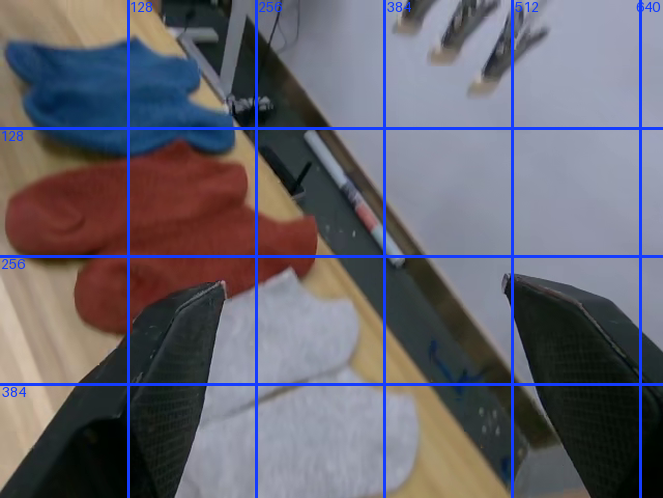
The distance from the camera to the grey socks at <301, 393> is 27.5 cm.
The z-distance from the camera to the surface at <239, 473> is 23.3 cm.
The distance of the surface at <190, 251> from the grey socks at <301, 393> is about 13.3 cm.
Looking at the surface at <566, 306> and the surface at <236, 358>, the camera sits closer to the surface at <566, 306>.
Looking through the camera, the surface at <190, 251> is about 30.6 cm away.
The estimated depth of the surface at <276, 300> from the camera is 30.8 cm.
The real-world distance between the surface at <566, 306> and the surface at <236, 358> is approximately 23.3 cm.
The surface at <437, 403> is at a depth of 31.3 cm.
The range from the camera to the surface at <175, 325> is 7.4 cm.
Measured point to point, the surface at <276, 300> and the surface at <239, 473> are 11.9 cm apart.
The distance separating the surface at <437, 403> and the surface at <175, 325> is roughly 28.4 cm.
